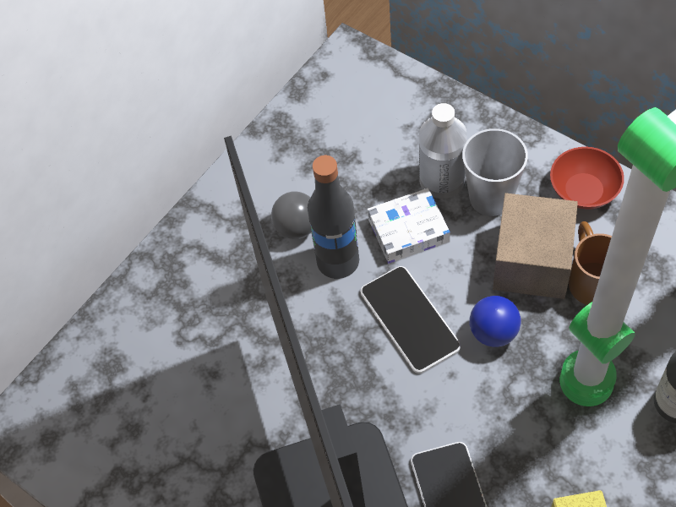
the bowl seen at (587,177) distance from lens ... 1.6 m
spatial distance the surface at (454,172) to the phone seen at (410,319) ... 0.2 m
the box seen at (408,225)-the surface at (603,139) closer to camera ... the box seen at (408,225)
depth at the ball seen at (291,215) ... 1.5 m
